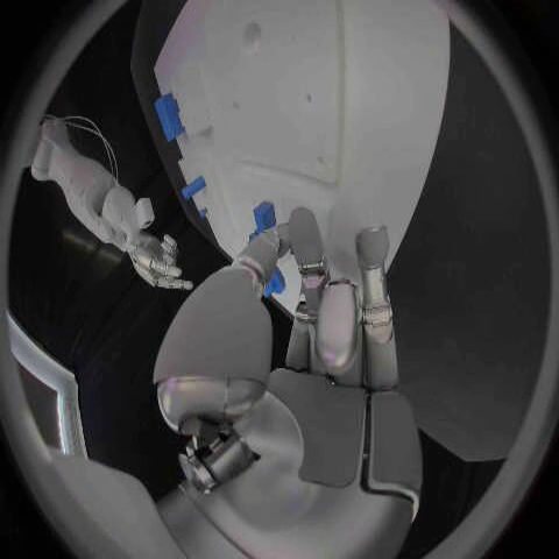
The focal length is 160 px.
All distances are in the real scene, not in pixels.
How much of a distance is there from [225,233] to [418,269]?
0.29 m

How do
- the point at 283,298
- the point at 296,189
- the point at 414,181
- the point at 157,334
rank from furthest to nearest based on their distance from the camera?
the point at 157,334, the point at 283,298, the point at 296,189, the point at 414,181

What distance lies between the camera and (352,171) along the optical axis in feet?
0.27

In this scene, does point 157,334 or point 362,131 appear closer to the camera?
point 362,131

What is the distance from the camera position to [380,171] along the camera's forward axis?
0.07 metres

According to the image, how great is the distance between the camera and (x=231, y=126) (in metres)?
0.12

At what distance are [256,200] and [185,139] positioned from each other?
17.9 centimetres

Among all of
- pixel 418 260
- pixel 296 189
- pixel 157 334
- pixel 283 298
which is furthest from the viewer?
pixel 157 334

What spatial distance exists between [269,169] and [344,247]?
0.08m

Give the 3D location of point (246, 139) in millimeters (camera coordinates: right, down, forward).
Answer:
(-30, -99, 116)

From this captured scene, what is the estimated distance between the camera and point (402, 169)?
0.06 m

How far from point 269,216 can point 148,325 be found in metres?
1.13

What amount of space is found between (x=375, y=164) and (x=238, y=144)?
0.12 meters

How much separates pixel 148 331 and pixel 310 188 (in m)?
1.16

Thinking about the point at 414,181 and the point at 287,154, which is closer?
the point at 414,181

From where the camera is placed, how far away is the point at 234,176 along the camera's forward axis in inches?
6.51

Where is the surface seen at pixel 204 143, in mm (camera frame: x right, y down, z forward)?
(-102, -145, 167)

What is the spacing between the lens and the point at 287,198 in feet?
0.42

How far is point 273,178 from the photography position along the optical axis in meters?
0.13

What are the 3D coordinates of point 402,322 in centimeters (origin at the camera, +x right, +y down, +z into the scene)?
(11.0, 3.1, 11.8)

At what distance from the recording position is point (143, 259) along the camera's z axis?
10.91 inches

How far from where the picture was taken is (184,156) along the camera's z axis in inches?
9.04
